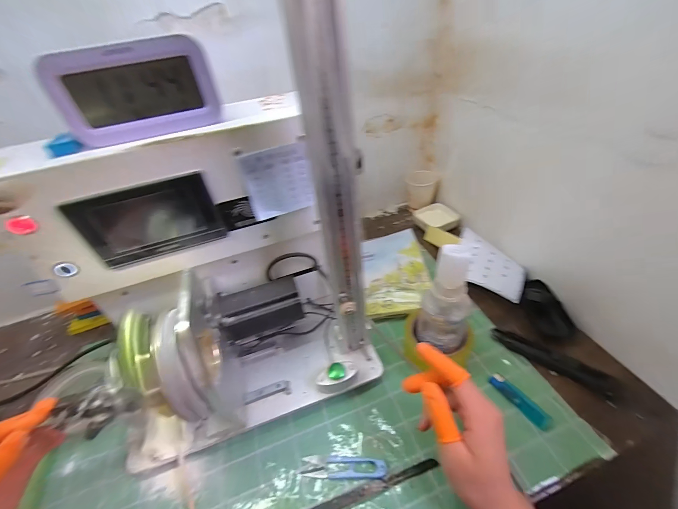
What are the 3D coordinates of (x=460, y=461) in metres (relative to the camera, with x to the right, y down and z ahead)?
(0.117, 0.199, 0.287)

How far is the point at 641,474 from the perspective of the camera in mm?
453

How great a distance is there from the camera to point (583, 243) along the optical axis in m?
0.451

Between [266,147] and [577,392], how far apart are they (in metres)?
0.506

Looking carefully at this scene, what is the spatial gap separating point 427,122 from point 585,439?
611 mm

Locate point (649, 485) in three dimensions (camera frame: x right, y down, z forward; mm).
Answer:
(461, 343, 444)

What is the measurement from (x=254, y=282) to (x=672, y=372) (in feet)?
1.865

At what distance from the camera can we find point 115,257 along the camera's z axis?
12.98 inches

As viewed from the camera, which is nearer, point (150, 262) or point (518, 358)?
point (150, 262)

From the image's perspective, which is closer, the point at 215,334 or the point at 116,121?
the point at 116,121

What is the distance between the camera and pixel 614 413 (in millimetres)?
376

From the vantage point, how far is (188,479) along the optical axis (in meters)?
0.368

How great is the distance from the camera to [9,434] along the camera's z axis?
290 mm

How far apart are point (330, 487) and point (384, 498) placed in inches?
2.45

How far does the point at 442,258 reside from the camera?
359mm

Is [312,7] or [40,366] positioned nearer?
[312,7]

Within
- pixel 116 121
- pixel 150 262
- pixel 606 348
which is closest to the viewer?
pixel 116 121

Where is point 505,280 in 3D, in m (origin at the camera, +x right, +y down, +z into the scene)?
(0.281, 0.044, 0.505)

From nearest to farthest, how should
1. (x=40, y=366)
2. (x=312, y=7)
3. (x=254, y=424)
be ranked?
1. (x=312, y=7)
2. (x=254, y=424)
3. (x=40, y=366)

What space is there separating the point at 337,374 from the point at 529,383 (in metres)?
0.267

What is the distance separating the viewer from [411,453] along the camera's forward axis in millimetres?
369

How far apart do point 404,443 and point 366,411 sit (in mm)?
60

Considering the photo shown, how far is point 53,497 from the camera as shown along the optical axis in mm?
371
